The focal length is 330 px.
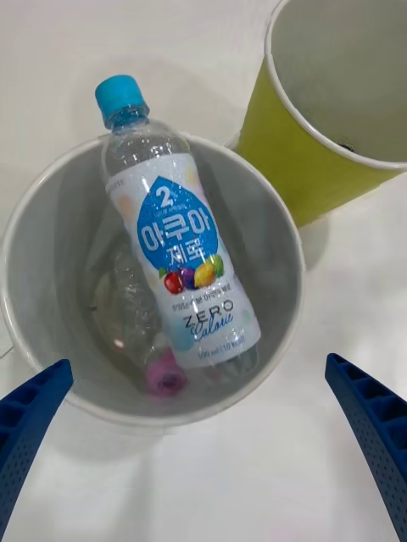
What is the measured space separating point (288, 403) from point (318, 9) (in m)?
0.459

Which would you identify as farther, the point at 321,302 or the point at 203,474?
the point at 321,302

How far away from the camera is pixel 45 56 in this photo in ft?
1.661

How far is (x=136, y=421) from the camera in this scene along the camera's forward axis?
0.707 ft

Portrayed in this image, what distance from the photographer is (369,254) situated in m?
0.516

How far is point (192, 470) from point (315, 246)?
13.86 inches

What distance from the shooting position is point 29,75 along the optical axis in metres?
0.493

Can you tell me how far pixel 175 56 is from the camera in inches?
21.40

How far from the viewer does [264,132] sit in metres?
0.340

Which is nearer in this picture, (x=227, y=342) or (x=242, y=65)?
(x=227, y=342)

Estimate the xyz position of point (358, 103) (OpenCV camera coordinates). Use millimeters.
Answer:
(199, -216, 421)

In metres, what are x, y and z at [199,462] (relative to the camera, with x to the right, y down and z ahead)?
(-0.003, 0.238, 0.414)

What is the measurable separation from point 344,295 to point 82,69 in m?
0.530

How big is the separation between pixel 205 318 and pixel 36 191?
0.146 m

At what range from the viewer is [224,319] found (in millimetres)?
229

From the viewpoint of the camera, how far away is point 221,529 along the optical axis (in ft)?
1.317

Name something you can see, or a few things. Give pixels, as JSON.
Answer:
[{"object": "pink cap", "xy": [165, 375]}]

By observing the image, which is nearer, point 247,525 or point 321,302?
point 247,525
